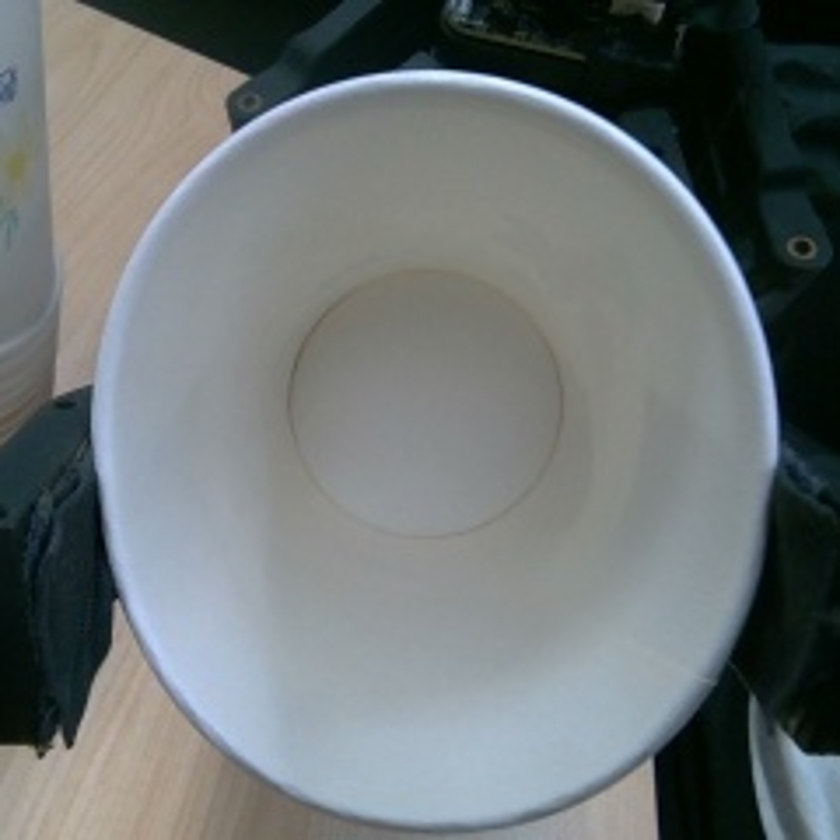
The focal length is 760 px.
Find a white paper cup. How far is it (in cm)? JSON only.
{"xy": [435, 446], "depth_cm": 13.1}
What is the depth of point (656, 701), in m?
0.08
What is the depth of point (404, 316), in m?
0.13
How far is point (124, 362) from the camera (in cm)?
8.3
